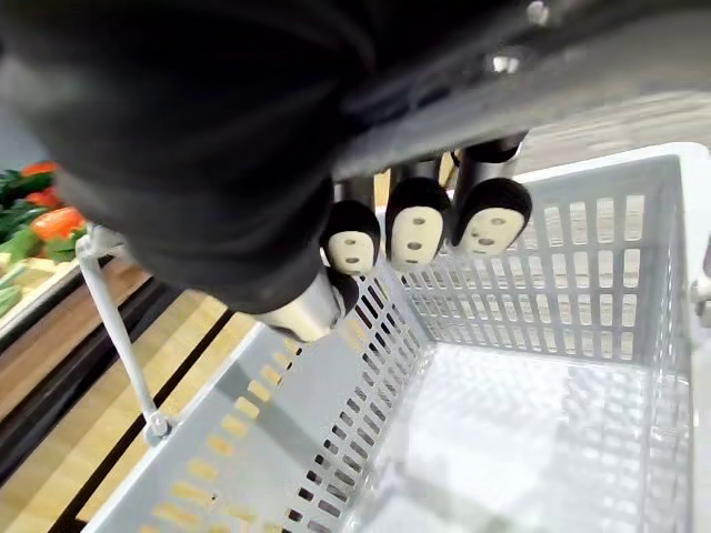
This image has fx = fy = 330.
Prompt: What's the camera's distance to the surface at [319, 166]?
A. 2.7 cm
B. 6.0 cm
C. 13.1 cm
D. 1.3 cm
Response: B. 6.0 cm

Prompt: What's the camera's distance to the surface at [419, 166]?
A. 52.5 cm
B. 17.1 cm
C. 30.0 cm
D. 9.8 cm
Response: D. 9.8 cm

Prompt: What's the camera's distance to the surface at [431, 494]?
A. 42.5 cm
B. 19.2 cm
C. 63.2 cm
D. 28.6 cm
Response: D. 28.6 cm

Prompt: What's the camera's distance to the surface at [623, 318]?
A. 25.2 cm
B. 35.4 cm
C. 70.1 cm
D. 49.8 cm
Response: A. 25.2 cm

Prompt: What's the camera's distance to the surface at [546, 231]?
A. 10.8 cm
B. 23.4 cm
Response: B. 23.4 cm

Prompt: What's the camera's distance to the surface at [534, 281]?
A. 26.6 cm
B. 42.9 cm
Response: A. 26.6 cm

